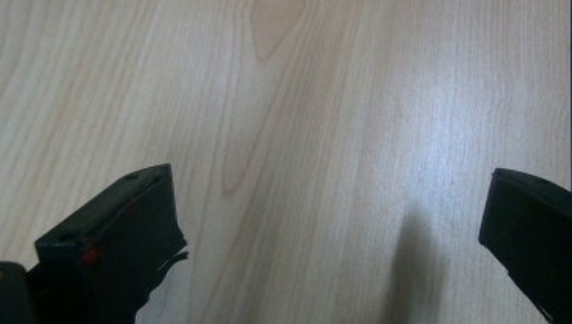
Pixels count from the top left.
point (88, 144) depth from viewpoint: 13.8 centimeters.
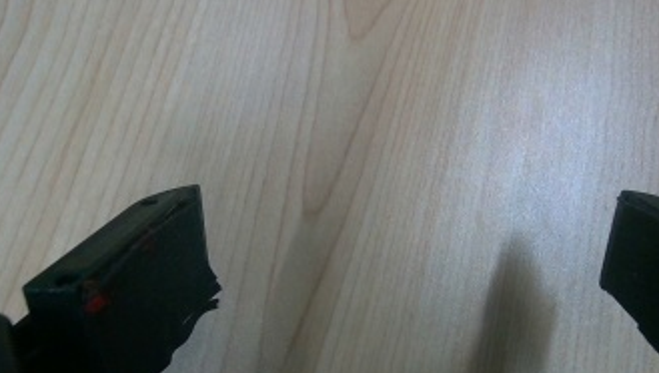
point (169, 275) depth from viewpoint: 7.7 centimeters.
